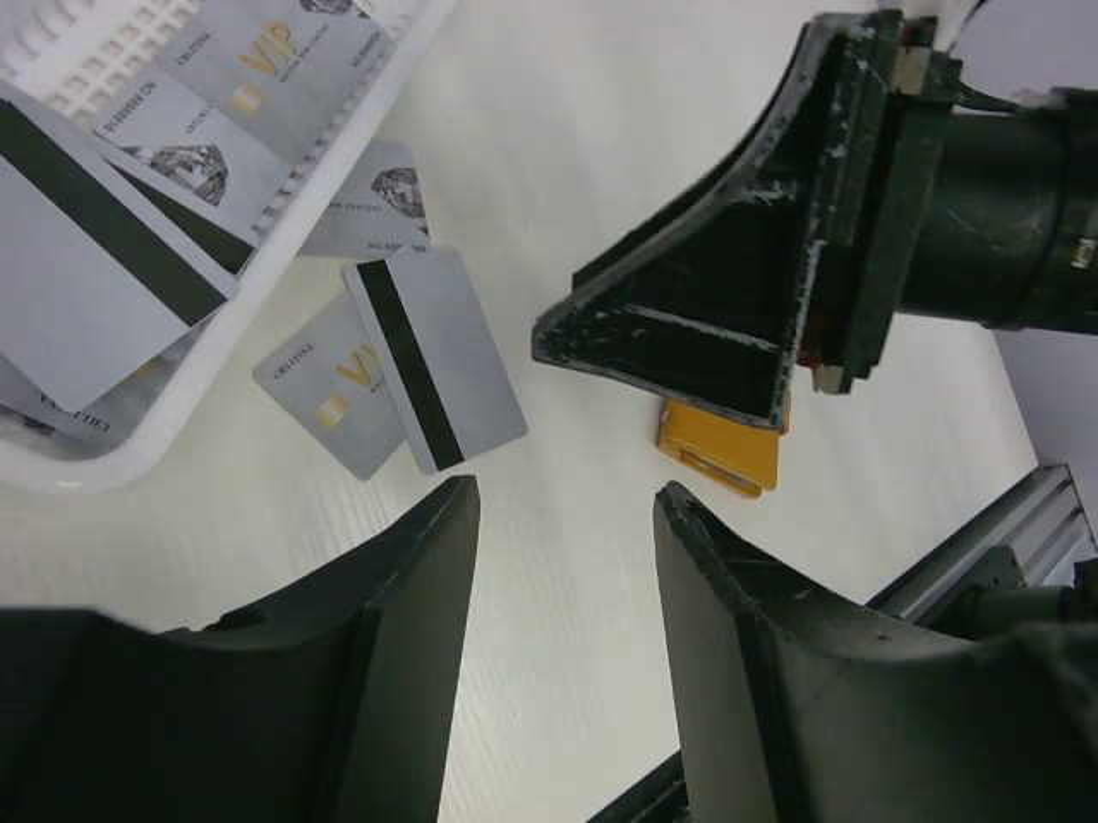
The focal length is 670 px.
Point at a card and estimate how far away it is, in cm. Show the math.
Pixel: (417, 304)
Edge pixels: (397, 253), (476, 454)
Apparent size = √((476 − 397)² + (454 − 253)²) = 216 px
Real size ≈ 8.6 cm
Depth = focal length × real size / apparent size = 670 × 8.6 / 216 = 26.7 cm
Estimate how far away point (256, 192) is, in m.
0.234
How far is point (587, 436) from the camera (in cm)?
30.5
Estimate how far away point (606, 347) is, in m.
0.201
